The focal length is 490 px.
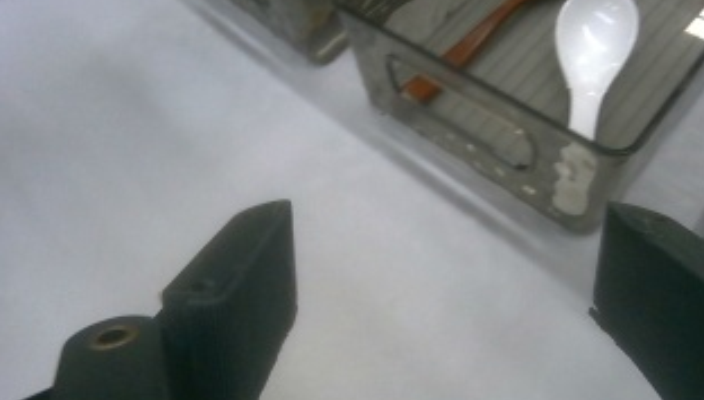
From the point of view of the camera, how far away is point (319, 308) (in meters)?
0.24

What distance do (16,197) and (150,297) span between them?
0.421ft

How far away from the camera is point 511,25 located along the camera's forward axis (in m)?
0.29

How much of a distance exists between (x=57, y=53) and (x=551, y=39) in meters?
0.35

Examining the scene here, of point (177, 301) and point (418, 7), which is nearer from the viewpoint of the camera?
point (177, 301)

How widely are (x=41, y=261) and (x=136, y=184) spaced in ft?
0.22

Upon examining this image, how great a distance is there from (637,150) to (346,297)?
0.479 ft

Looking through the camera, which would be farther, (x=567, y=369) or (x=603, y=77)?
(x=603, y=77)

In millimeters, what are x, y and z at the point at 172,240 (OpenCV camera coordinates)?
(-99, 23, 284)

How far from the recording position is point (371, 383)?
22.2 centimetres

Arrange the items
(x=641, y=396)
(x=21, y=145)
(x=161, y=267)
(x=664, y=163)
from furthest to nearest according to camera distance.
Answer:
(x=21, y=145), (x=161, y=267), (x=664, y=163), (x=641, y=396)

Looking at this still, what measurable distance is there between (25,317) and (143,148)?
0.11 metres

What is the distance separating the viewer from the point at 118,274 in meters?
0.28

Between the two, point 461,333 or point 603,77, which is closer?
point 461,333

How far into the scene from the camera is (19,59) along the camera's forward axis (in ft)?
1.28

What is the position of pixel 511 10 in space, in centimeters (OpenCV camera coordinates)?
(9.6, -11.4, 28.5)

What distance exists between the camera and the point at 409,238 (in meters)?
0.25

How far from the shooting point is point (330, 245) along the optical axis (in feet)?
0.85

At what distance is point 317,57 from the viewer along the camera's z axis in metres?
0.31

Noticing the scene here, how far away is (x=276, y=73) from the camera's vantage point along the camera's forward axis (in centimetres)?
32.5

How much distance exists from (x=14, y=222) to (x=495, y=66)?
1.002 ft

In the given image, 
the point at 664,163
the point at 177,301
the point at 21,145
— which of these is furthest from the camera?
the point at 21,145

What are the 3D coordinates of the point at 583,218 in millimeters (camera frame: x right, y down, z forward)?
(104, 8, 212)
